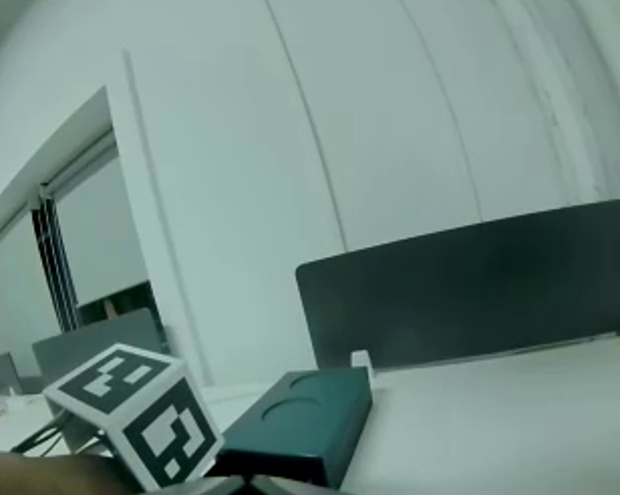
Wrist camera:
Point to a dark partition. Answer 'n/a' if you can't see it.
(500,286)
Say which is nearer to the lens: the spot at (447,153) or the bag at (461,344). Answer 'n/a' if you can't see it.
n/a
